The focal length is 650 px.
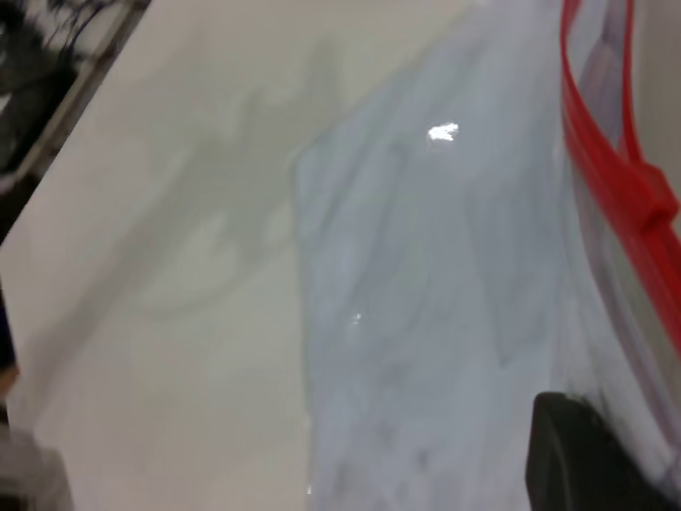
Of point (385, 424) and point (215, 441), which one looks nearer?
point (385, 424)

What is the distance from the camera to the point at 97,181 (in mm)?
620

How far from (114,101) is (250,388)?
0.452 meters

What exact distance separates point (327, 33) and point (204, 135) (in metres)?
0.129

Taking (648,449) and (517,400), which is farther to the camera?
(517,400)

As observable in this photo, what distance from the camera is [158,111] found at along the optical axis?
0.581 metres

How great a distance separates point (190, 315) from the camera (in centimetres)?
40.6

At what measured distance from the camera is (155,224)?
0.496 meters

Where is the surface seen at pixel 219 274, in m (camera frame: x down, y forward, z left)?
(0.008, 0.401, 0.071)

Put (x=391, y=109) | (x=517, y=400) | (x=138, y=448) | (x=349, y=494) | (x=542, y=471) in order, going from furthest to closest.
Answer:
(x=138, y=448), (x=391, y=109), (x=349, y=494), (x=517, y=400), (x=542, y=471)

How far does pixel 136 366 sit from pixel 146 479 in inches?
3.33

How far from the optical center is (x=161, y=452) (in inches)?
14.50

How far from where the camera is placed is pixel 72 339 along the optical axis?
0.523m

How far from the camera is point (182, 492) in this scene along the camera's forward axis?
34.0 centimetres

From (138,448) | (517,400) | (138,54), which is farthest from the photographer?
(138,54)

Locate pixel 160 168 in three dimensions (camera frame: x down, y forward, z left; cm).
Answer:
(-7.6, 53.1, 14.3)

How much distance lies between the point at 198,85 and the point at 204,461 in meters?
0.325

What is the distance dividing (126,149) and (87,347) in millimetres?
198

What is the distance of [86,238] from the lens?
58.6 centimetres

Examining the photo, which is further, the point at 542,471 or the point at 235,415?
the point at 235,415

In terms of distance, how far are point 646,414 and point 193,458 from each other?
27.6 centimetres

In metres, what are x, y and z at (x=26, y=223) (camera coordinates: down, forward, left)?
(-0.042, 0.725, 0.343)

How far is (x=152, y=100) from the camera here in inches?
23.63
